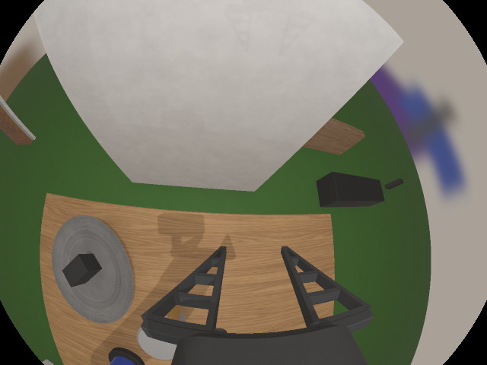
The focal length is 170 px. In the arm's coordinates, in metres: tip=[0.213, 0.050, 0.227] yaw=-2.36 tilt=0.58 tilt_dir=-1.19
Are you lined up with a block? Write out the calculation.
Block: at (81, 269)
Spot straight below the gripper: (218, 245)
Error right in the picture ~ -0.270 m
Error up in the picture ~ -0.083 m
Picture right, in the arm's axes = (cos(yaw), sin(yaw)) = (cos(-2.36), sin(-2.36)) = (-0.710, -0.704)
Picture up, in the arm's axes = (-sin(yaw), cos(yaw)) = (0.704, -0.710)
Move = error right * picture right + error up * picture up = -0.270 * (-0.710, -0.704) + (-0.083) * (0.704, -0.710) = (0.133, 0.249) m
New position = tip + move = (0.213, 0.050) + (0.133, 0.249) = (0.346, 0.299) m
Length of the move = sqrt(0.133**2 + 0.249**2) = 0.282 m
Lined up (within 0.02 m)? 0.282 >= 0.02, so no
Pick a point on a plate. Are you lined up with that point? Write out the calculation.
Plate: at (106, 282)
Spot straight below the gripper: (218, 245)
Error right in the picture ~ -0.244 m
Error up in the picture ~ -0.112 m
Picture right, in the arm's axes = (cos(yaw), sin(yaw)) = (cos(-2.36), sin(-2.36)) = (-0.710, -0.704)
Picture up, in the arm's axes = (-sin(yaw), cos(yaw)) = (0.704, -0.710)
Move = error right * picture right + error up * picture up = -0.244 * (-0.710, -0.704) + (-0.112) * (0.704, -0.710) = (0.094, 0.251) m
New position = tip + move = (0.213, 0.050) + (0.094, 0.251) = (0.307, 0.301) m
Length of the move = sqrt(0.094**2 + 0.251**2) = 0.268 m
Lined up (within 0.02 m)? 0.268 >= 0.02, so no
